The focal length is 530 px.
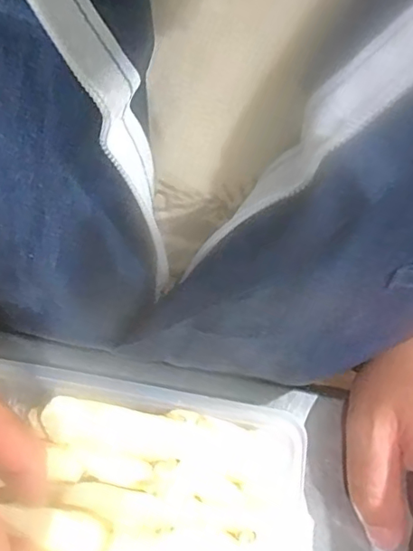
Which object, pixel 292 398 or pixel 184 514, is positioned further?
pixel 292 398

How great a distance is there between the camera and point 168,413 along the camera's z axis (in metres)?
0.269

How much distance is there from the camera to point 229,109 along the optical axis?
7.20 inches

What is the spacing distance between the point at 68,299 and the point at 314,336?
0.112 meters

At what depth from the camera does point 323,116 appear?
160 millimetres

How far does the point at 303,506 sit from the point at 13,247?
0.622ft

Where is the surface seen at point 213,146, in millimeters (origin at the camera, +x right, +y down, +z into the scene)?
(1, -43, 191)

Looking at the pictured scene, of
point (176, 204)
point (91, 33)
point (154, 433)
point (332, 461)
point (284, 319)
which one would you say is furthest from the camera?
point (332, 461)

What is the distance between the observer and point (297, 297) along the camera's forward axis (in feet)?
0.716

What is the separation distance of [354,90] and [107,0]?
7.0 cm

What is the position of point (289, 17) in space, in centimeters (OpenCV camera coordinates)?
(2.1, -7.0, 16.3)

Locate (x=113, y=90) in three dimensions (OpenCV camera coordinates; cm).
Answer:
(-2.7, -5.1, 15.6)

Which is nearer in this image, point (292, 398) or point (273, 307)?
point (273, 307)

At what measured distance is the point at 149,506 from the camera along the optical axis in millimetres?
240

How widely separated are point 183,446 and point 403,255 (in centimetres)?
12.8

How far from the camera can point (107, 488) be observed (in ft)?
0.821

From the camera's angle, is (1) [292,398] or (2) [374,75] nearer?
(2) [374,75]

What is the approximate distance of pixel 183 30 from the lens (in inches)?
6.67

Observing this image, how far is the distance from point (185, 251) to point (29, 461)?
0.376 feet

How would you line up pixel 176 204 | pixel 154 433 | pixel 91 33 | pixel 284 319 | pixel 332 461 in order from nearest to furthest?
pixel 91 33
pixel 176 204
pixel 284 319
pixel 154 433
pixel 332 461

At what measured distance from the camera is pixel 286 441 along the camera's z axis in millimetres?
271

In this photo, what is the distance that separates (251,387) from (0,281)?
0.156 meters

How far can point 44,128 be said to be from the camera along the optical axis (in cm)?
18.4
